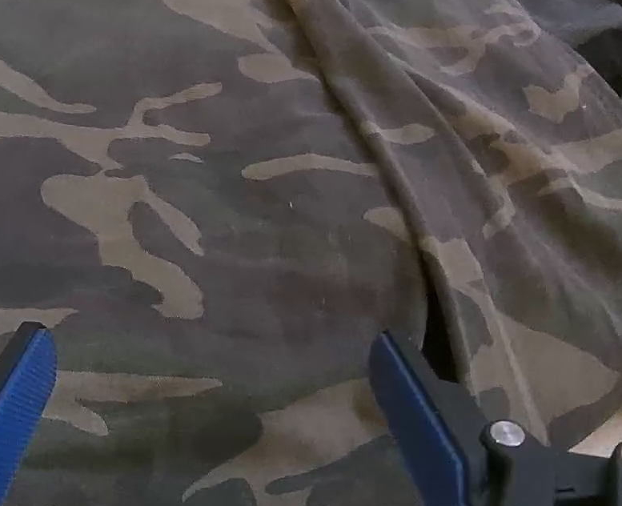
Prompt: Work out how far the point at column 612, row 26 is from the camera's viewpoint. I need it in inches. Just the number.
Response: 14.6

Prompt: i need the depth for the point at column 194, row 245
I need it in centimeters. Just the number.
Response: 20.6

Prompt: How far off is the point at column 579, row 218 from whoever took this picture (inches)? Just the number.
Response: 10.5

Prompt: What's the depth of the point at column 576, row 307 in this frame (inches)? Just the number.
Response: 9.5

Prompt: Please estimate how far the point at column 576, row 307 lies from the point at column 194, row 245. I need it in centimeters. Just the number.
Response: 20.3

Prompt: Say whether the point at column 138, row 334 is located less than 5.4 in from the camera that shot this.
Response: no

